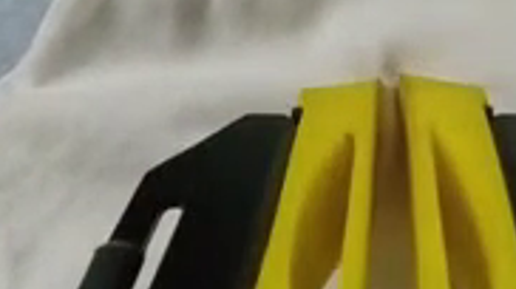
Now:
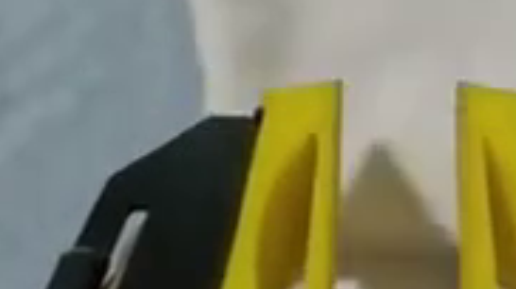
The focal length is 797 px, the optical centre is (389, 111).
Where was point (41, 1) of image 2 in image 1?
out of view
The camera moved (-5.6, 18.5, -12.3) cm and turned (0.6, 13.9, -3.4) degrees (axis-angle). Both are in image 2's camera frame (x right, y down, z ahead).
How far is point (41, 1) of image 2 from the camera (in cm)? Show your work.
In image 1: out of view, so can't triangulate
Estimated depth ≈ 24.2 cm
